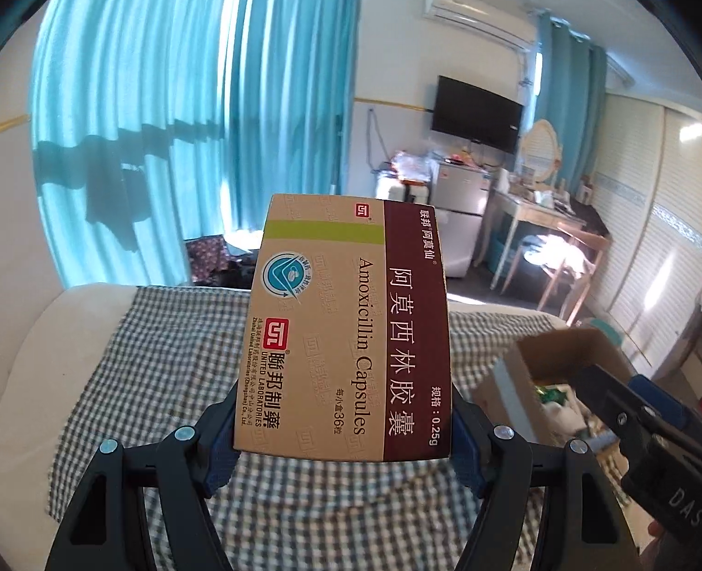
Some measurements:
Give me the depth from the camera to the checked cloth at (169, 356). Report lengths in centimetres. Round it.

Somewhere near 46 centimetres.

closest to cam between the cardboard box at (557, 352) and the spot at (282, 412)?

That would be the spot at (282, 412).

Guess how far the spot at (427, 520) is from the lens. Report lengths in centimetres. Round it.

Maybe 28 centimetres.

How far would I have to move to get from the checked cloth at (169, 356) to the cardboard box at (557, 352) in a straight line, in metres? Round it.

I'd say 0.74 metres.

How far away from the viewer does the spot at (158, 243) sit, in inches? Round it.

I'd say 45 inches.

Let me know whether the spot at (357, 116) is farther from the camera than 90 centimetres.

Yes.

